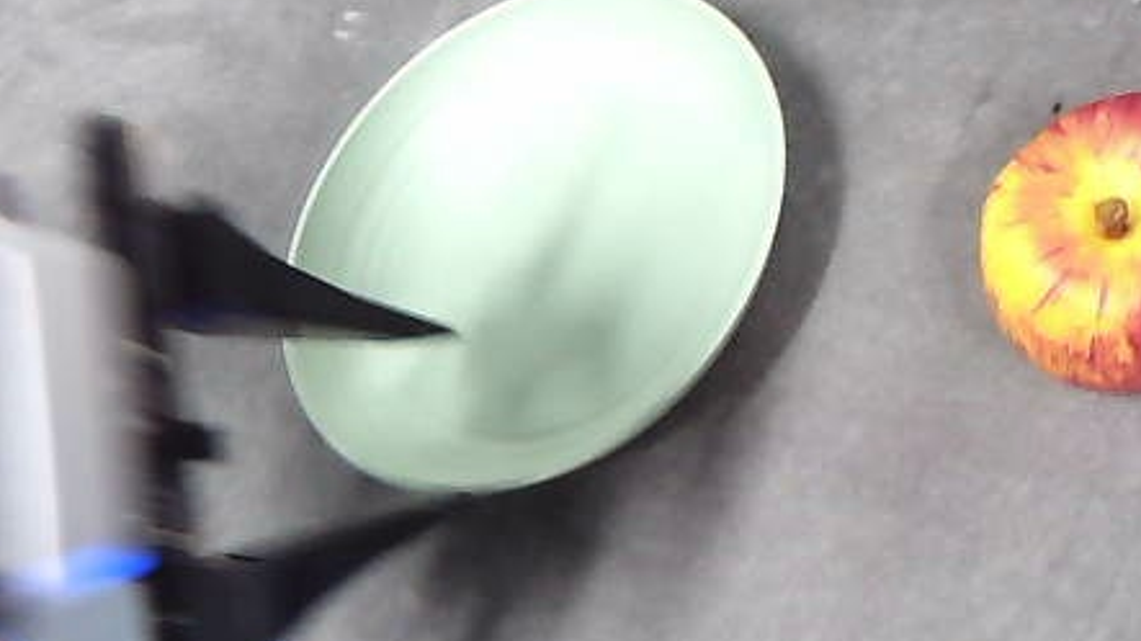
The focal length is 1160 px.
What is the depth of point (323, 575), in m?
0.307
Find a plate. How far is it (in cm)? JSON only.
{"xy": [570, 209], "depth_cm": 43.1}
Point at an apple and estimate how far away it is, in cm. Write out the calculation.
Position in the image: (1131, 240)
Endpoints: (1128, 93), (1128, 392)
Apparent size = 392 - 93 = 299 px
Actual size ≈ 7.3 cm
Depth = focal length · actual size / apparent size = 1160 · 7.3 / 299 = 28.3 cm
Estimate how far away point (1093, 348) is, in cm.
28.4
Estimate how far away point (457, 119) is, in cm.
46.8
